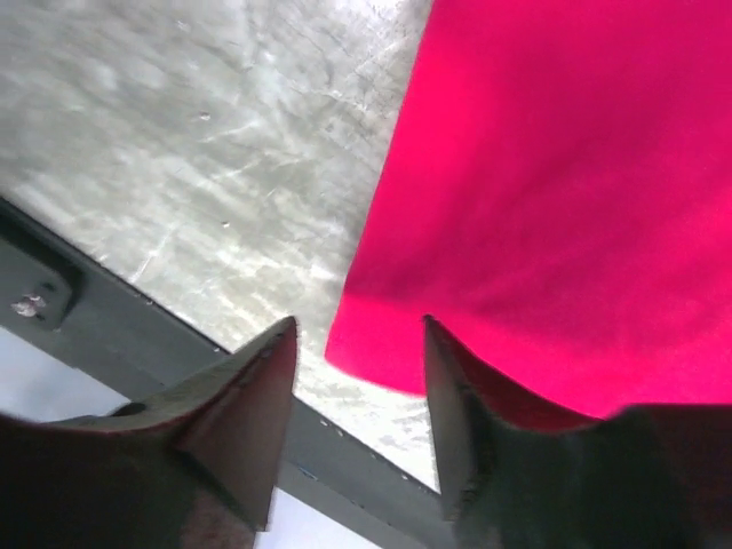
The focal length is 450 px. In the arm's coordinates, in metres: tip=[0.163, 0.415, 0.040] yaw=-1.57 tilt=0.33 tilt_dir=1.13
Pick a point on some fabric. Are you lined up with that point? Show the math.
Fabric: pixel (550, 214)
Where the gripper would land: (381, 279)
Error right in the image ≈ 0.050 m
Error up in the image ≈ 0.042 m
Image right, in the arm's axes = (cos(yaw), sin(yaw)) = (cos(-1.57), sin(-1.57)) = (0.001, -1.000)
Image up, in the arm's axes = (-sin(yaw), cos(yaw)) = (1.000, 0.001)
Move = error right * image right + error up * image up = 0.050 * (0.001, -1.000) + 0.042 * (1.000, 0.001) = (0.042, -0.050) m
New position = tip + move = (0.163, 0.415) + (0.042, -0.050) = (0.205, 0.365) m
Length of the move = sqrt(0.042^2 + (-0.050)^2) = 0.065 m
Lined up (within 0.02 m)? 0.065 >= 0.02, so no
